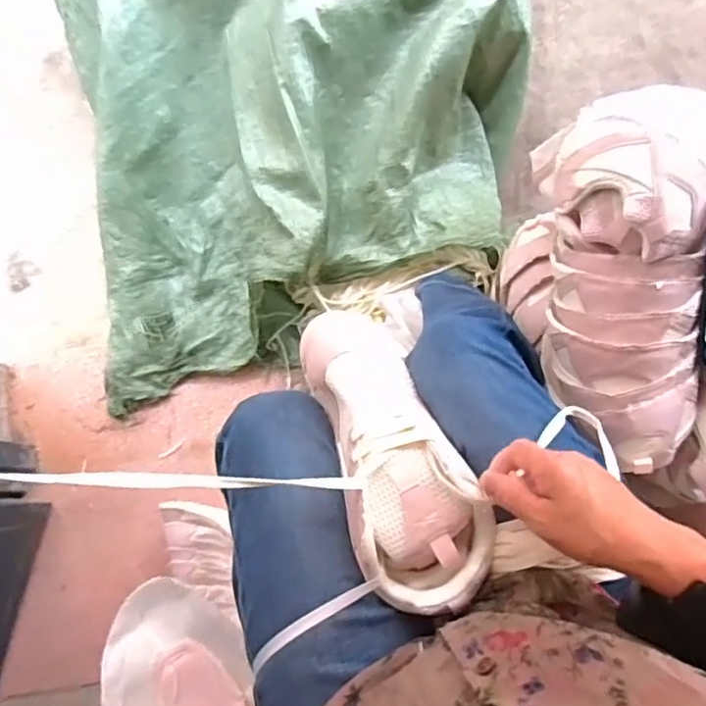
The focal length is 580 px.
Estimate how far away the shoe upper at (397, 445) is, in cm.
47.0
